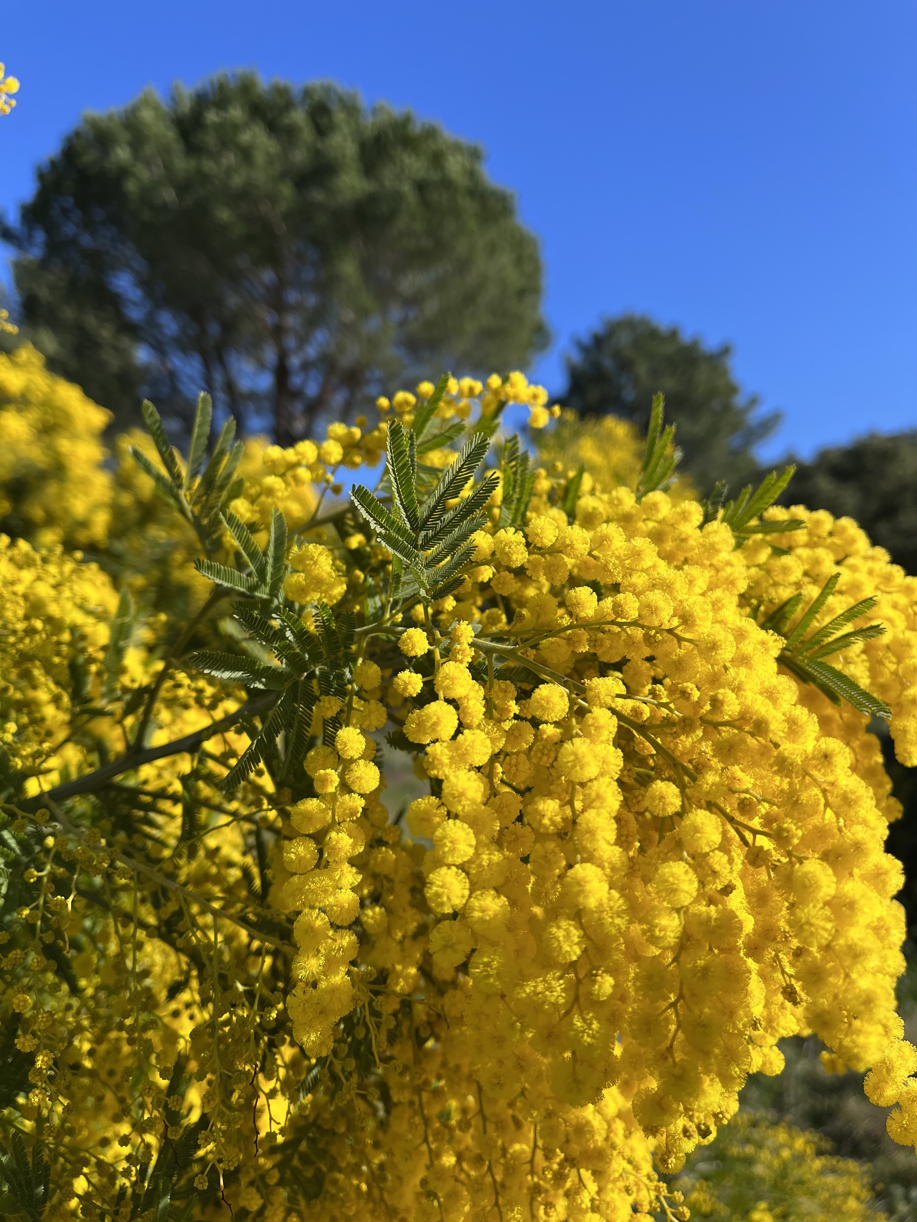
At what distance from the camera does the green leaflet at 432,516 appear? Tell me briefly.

The green leaflet at 432,516 has a depth from the camera of 5.4 inches.

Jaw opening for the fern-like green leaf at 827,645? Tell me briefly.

In reality, the fern-like green leaf at 827,645 is 1.1 inches wide.

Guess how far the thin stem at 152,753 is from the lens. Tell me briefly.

Relative to the camera, the thin stem at 152,753 sits at a depth of 6.4 inches.

